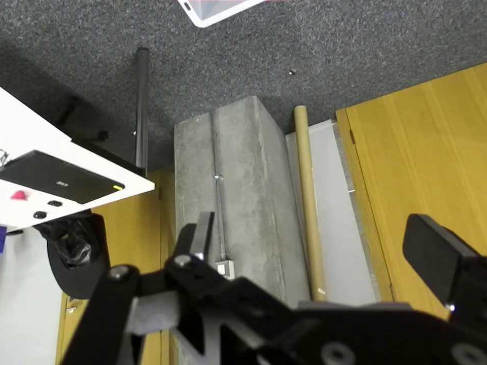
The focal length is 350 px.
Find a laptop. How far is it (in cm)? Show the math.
Position in the image: (39, 171)
Edges: (8, 162), (112, 192)
Size in pixels = sqrt((112 - 8)**2 + (192 - 162)**2) = 108 px
Real size ~ 36.6 cm
Distance = focal length * real size / size in pixels = 350 * 36.6 / 108 = 118.6 cm
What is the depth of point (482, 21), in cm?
171.5
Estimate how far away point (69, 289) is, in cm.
207.6
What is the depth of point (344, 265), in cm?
204.1
